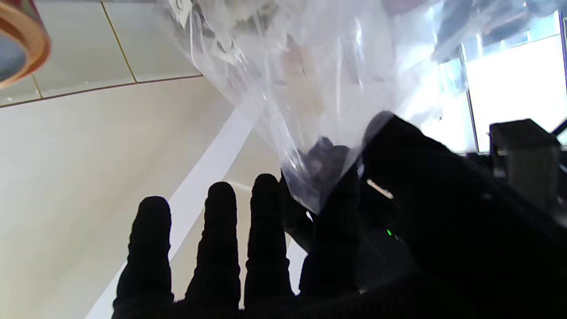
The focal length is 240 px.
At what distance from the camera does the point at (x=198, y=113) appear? 42.0 centimeters.
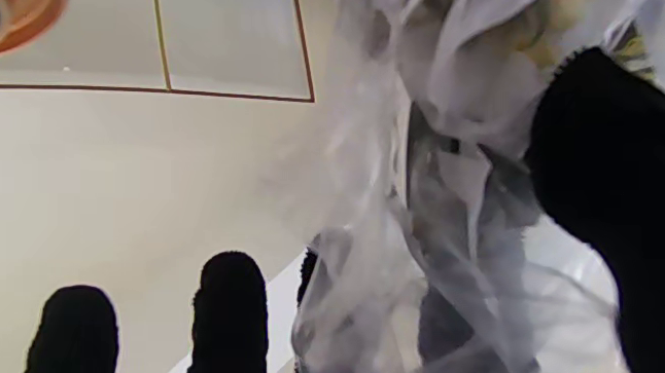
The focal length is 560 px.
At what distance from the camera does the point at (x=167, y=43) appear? 38.7 centimeters.
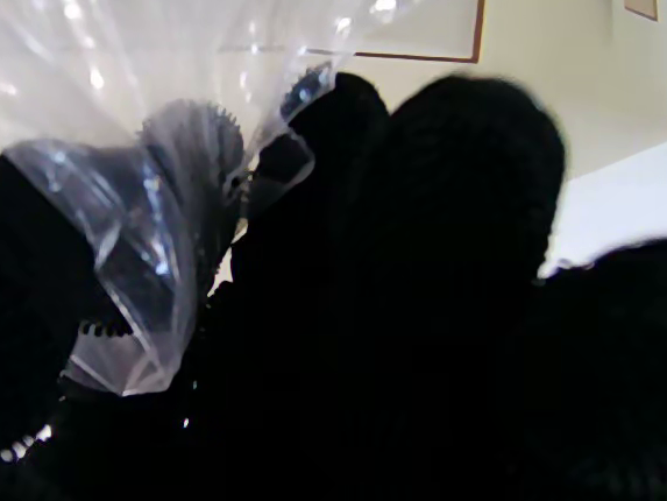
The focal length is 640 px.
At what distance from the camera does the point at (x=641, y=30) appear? 38.9 centimeters.
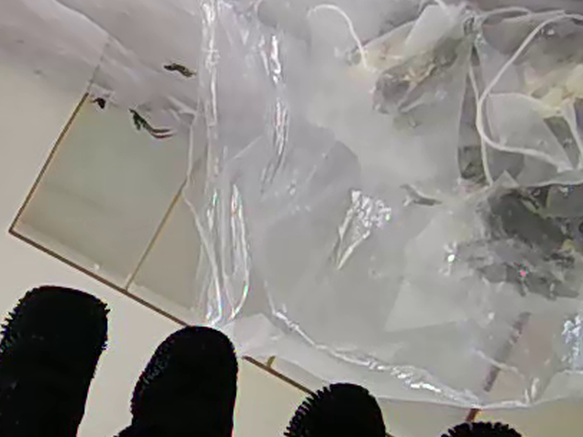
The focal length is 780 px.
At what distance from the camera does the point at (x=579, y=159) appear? 23.1 centimeters.
